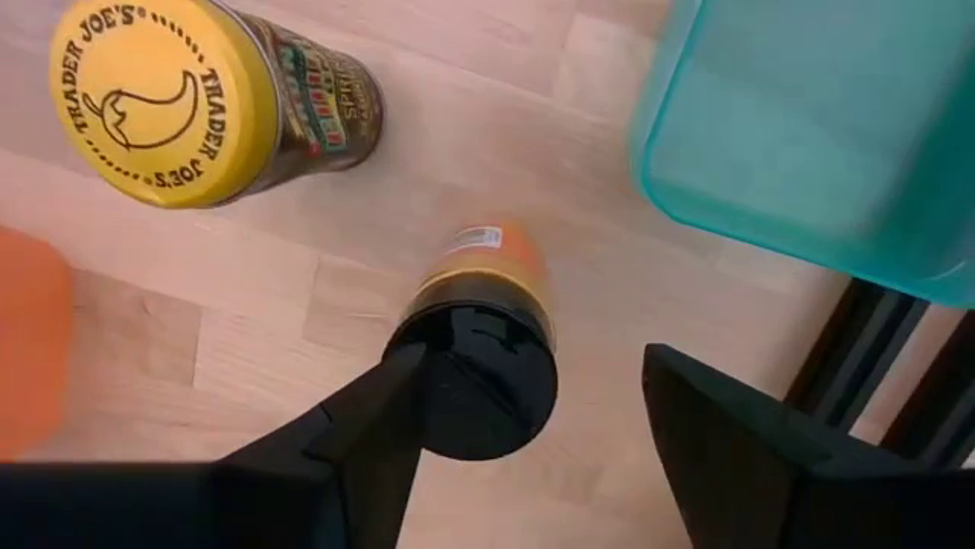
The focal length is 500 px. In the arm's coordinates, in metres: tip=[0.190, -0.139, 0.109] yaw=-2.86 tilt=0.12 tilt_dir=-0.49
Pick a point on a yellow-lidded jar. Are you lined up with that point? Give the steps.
Yellow-lidded jar: pixel (201, 99)
Going straight down, the gripper lands at: (539, 341)
Gap right in the picture ≈ -0.074 m
Gap up in the picture ≈ 0.056 m
Picture right, in the arm's axes = (cos(yaw), sin(yaw)) = (cos(-2.86), sin(-2.86)) = (-0.961, -0.278)
Picture up, in the arm's axes = (-sin(yaw), cos(yaw)) = (0.278, -0.961)
Move = gap right × picture right + gap up × picture up = -0.074 × (-0.961, -0.278) + 0.056 × (0.278, -0.961) = (0.087, -0.033) m
Goal = tip + move = (0.190, -0.139) + (0.087, -0.033) = (0.277, -0.172) m
Distance to move = √(0.087² + (-0.033)²) = 0.093 m
Lined up (within 0.02 m)? 0.093 ≥ 0.02, so no
